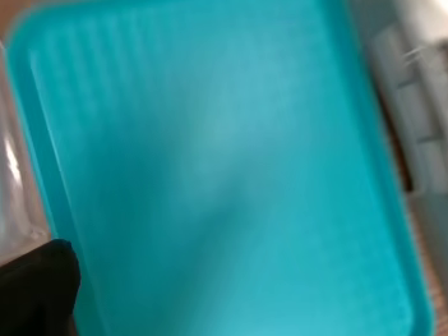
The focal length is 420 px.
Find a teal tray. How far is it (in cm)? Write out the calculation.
Pixel: (201, 115)
Opposite edges: (50, 222), (383, 133)
Size in pixels = √((383 - 50)² + (222 - 133)²) = 345 px
True size ≈ 30.2 cm
Distance from the camera = focal length · true size / size in pixels = 420 · 30.2 / 345 = 36.8 cm
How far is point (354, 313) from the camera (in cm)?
39.4
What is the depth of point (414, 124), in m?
0.369
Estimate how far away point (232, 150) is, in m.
0.381
